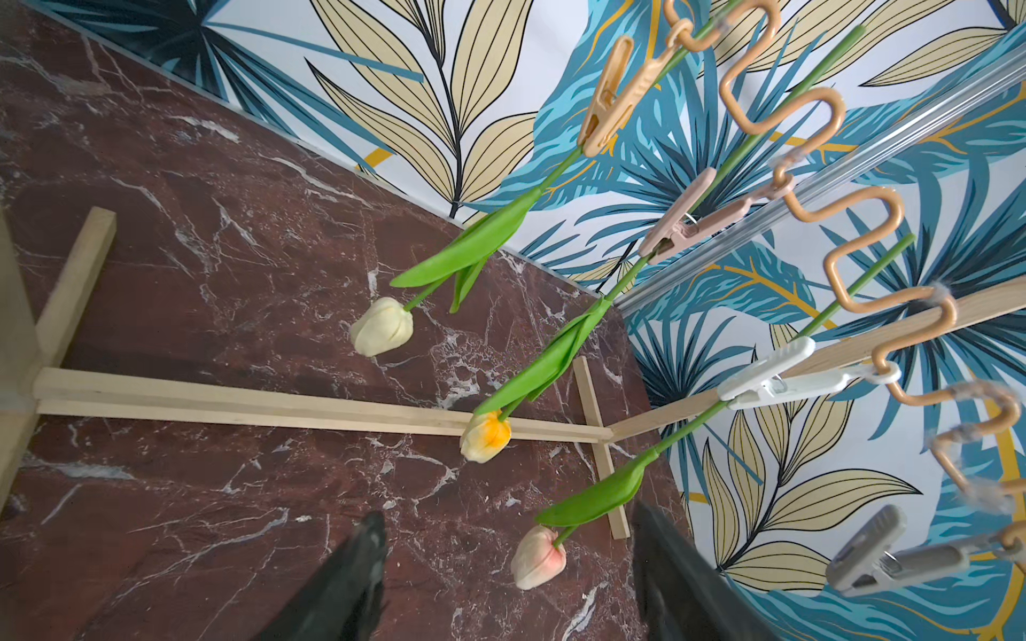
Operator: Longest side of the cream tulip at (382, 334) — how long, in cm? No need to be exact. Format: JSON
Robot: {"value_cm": 5}
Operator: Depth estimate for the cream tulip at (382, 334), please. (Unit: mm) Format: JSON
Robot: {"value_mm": 256}
